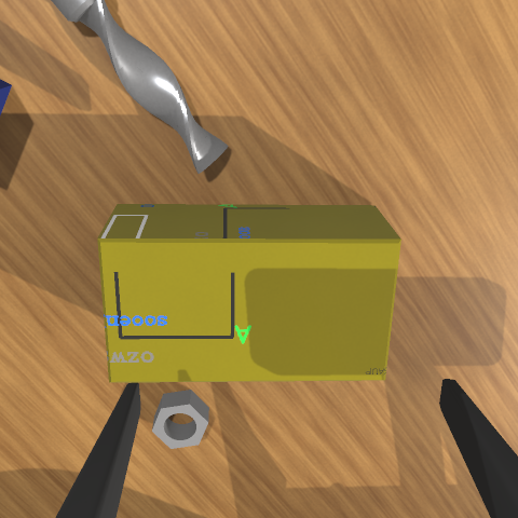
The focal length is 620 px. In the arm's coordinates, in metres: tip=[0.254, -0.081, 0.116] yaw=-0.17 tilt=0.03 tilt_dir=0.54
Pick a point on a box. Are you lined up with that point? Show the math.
Box: pixel (247, 292)
Spot straight below the gripper: (279, 325)
Offset right in the image ≈ -0.008 m
Offset up in the image ≈ 0.010 m
Image right, in the arm's axes = (cos(yaw), sin(yaw)) = (cos(-0.17), sin(-0.17)) = (0.986, -0.169)
Image up, in the arm's axes = (-sin(yaw), cos(yaw)) = (0.169, 0.986)
Move = offset right × image right + offset up × image up = -0.008 × (0.986, -0.169) + 0.010 × (0.169, 0.986) = (-0.006, 0.011) m
Target = tip + move = (0.254, -0.081) + (-0.006, 0.011) = (0.248, -0.070) m
Length of the move = √((-0.006)² + 0.011²) = 0.013 m
Lined up (within 0.02 m)? 0.013 < 0.02, so yes
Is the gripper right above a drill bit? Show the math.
Drill bit: pixel (146, 78)
Spot straight below the gripper: (279, 325)
Offset right in the image ≈ -0.033 m
Offset up in the image ≈ 0.060 m
Image right, in the arm's axes = (cos(yaw), sin(yaw)) = (cos(-0.17), sin(-0.17)) = (0.986, -0.169)
Image up, in the arm's axes = (-sin(yaw), cos(yaw)) = (0.169, 0.986)
Move = offset right × image right + offset up × image up = -0.033 × (0.986, -0.169) + 0.060 × (0.169, 0.986) = (-0.022, 0.065) m
Target = tip + move = (0.254, -0.081) + (-0.022, 0.065) = (0.232, -0.016) m
Length of the move = √((-0.022)² + 0.065²) = 0.069 m
Lined up (within 0.02 m)? 0.069 ≥ 0.02, so no
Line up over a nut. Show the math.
Nut: pixel (180, 431)
Spot straight below the gripper: (279, 325)
Offset right in the image ≈ -0.030 m
Offset up in the image ≈ -0.053 m
Image right, in the arm's axes = (cos(yaw), sin(yaw)) = (cos(-0.17), sin(-0.17)) = (0.986, -0.169)
Image up, in the arm's axes = (-sin(yaw), cos(yaw)) = (0.169, 0.986)
Move = offset right × image right + offset up × image up = -0.030 × (0.986, -0.169) + (-0.053) × (0.169, 0.986) = (-0.039, -0.047) m
Target = tip + move = (0.254, -0.081) + (-0.039, -0.047) = (0.215, -0.128) m
Length of the move = √((-0.039)² + (-0.047)²) = 0.061 m
Lined up before moving (within 0.02 m)? 0.061 ≥ 0.02, so no
